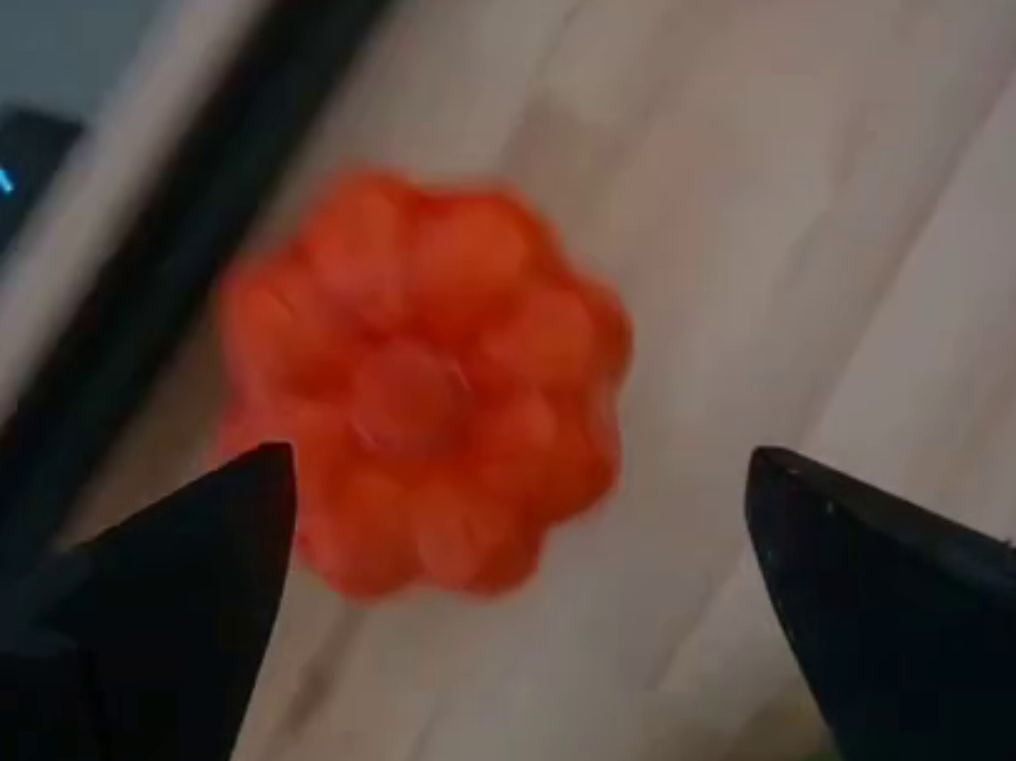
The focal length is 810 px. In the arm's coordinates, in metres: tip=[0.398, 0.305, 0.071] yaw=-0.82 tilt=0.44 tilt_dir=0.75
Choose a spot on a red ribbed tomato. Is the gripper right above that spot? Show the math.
Red ribbed tomato: at (419, 379)
Spot straight below the gripper: (523, 476)
Offset right in the picture ≈ -0.018 m
Offset up in the picture ≈ 0.016 m
Picture right, in the arm's axes = (cos(yaw), sin(yaw)) = (cos(-0.82), sin(-0.82)) = (0.682, -0.731)
Picture up, in the arm's axes = (-sin(yaw), cos(yaw)) = (0.731, 0.682)
Move = offset right × picture right + offset up × picture up = -0.018 × (0.682, -0.731) + 0.016 × (0.731, 0.682) = (-0.001, 0.024) m
Goal = tip + move = (0.398, 0.305) + (-0.001, 0.024) = (0.397, 0.329) m
Distance to move = √((-0.001)² + 0.024²) = 0.024 m
Lined up (within 0.02 m)? 0.024 ≥ 0.02, so no
